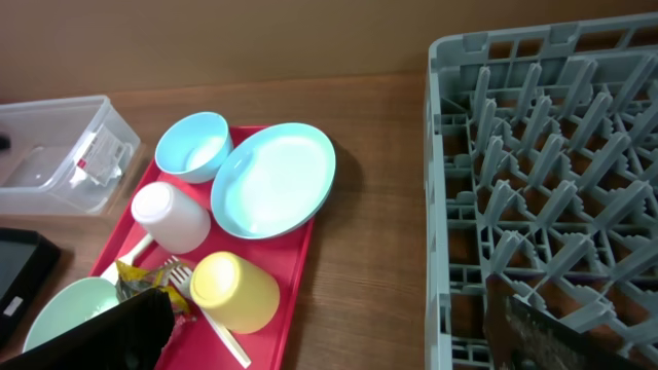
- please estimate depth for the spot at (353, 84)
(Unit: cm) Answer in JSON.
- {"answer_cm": 56.3}
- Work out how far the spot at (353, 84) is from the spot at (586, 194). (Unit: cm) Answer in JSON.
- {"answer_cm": 36.0}
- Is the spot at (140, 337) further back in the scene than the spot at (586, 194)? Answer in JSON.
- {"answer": false}
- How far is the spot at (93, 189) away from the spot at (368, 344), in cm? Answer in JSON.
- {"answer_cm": 46.3}
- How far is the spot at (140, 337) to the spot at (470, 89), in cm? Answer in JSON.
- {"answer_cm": 49.0}
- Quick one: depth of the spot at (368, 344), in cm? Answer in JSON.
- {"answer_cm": 33.8}
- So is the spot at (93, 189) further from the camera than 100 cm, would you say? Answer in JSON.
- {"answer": false}
